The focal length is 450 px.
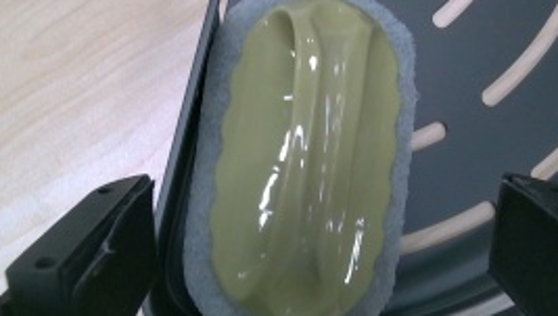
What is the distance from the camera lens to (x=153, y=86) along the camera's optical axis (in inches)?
7.46

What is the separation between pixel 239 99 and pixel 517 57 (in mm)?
130

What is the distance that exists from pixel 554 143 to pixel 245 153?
14.2cm

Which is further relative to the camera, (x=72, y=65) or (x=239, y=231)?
(x=72, y=65)

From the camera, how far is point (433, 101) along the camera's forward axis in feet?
0.647

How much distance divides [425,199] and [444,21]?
0.259 ft

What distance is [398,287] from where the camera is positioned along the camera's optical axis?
18.8 cm

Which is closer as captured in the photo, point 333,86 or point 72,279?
point 72,279

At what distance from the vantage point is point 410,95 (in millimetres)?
169

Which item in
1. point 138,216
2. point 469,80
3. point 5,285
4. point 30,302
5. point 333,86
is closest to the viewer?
point 30,302

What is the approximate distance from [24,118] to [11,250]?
0.175 ft

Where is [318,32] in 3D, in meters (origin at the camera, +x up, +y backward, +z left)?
(0.041, -0.149, -0.013)

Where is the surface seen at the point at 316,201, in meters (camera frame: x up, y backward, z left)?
(-0.014, -0.146, -0.012)

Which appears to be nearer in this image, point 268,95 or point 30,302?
point 30,302

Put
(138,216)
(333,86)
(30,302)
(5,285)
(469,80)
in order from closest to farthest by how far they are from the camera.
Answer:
(30,302)
(138,216)
(333,86)
(5,285)
(469,80)

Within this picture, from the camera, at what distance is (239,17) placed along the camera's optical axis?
0.561 ft

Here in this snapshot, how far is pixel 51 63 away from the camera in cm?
18.7

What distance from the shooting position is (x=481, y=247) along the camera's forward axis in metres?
0.193

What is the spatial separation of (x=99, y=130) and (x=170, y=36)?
49 millimetres

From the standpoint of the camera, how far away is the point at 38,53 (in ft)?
0.612

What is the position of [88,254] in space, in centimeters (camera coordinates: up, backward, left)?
(-1.5, -7.1, 3.0)

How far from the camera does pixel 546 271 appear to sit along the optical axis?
0.263 feet
